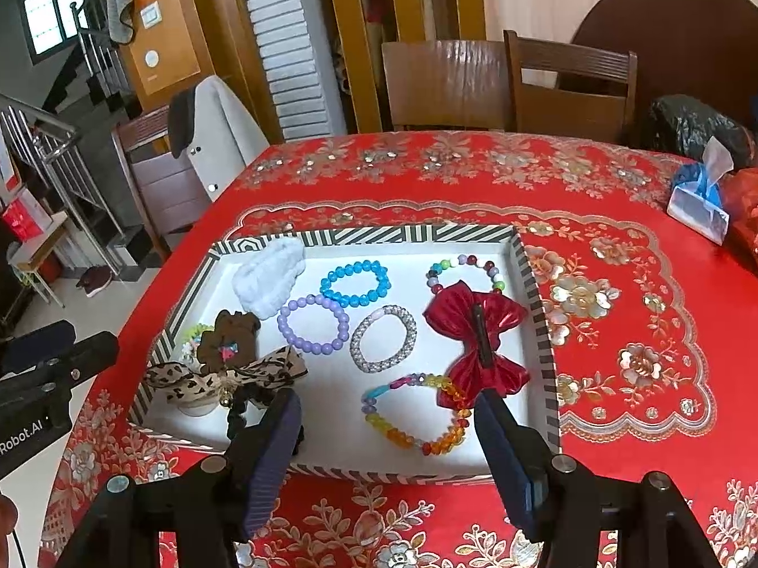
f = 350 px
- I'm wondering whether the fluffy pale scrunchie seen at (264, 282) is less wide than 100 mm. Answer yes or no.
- yes
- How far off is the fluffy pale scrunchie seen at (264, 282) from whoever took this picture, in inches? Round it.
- It's about 12 in away.
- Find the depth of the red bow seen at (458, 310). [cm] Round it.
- It's 28 cm away.
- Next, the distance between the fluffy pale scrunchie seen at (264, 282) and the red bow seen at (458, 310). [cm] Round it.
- Best guess: 17 cm.
